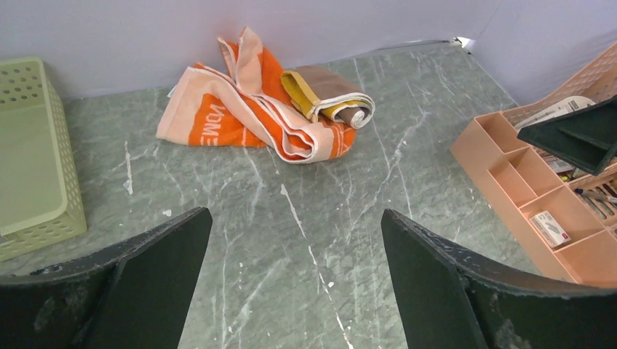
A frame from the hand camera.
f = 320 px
Distance from the claw tips to the orange towel at column 219, row 117 is estimated at 44.5 cm.
Distance from the claw tips to the mustard-yellow towel at column 297, row 86 is estimated at 43.8 cm.
